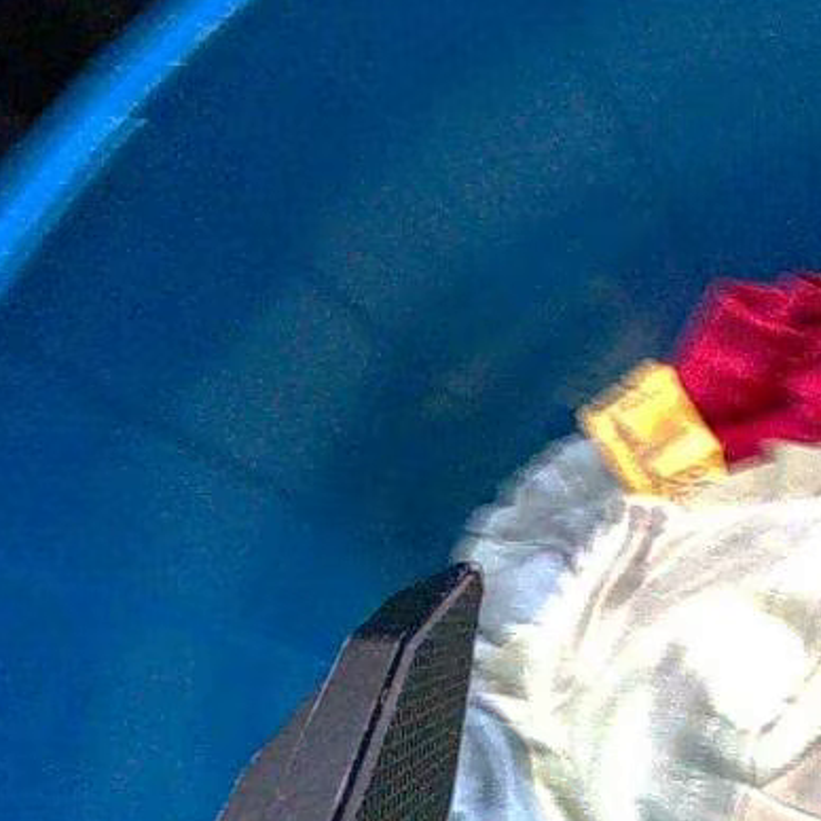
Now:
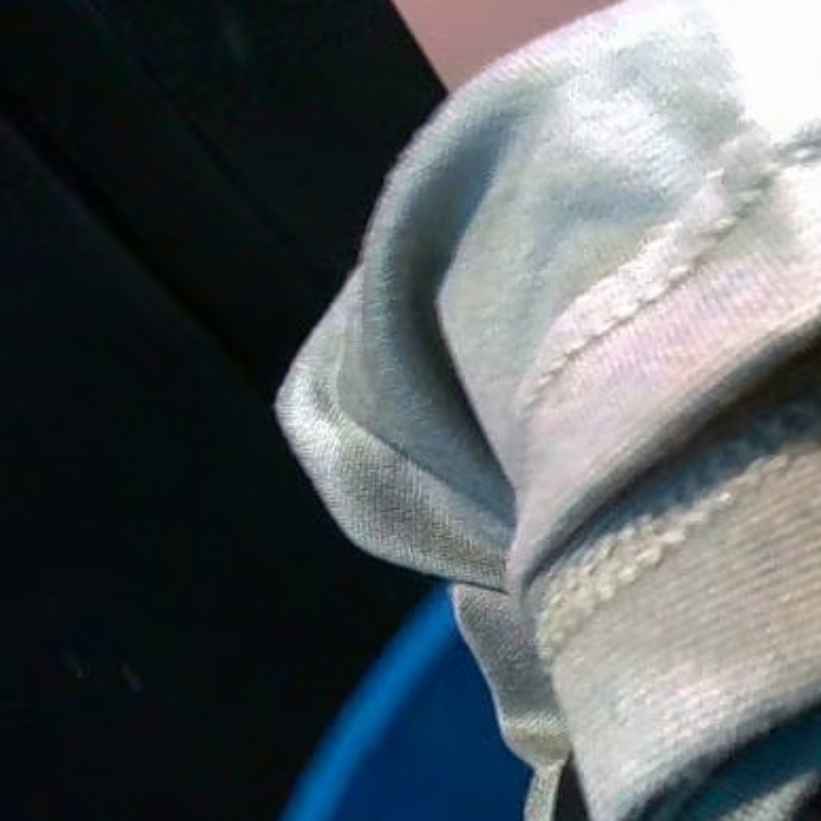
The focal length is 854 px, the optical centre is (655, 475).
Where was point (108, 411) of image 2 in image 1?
out of view
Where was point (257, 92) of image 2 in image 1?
out of view
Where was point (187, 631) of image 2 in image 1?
out of view
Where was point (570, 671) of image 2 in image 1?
moved
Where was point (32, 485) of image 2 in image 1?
out of view
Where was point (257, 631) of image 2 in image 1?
out of view
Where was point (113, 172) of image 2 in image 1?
out of view
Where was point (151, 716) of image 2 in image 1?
out of view
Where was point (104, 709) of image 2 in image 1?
out of view
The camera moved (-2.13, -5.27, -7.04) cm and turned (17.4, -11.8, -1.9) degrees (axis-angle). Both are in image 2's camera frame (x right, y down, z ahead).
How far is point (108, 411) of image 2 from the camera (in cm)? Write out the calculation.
Match in image 1: out of view, so can't triangulate
Estimated depth ~ 29.0 cm
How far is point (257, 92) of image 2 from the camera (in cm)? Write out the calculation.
Match in image 1: out of view, so can't triangulate
Estimated depth ~ 29.7 cm
